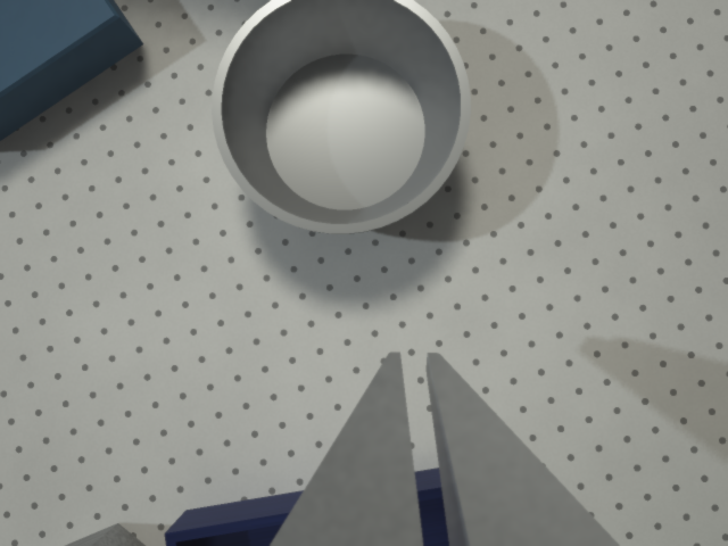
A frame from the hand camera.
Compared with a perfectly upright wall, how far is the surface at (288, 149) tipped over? 90 degrees
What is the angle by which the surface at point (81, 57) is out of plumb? 0 degrees
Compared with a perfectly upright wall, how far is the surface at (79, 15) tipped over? 90 degrees
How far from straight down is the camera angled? 4 degrees
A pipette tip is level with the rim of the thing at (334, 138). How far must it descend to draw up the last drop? 0.02 m
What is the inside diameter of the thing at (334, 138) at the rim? 0.06 m
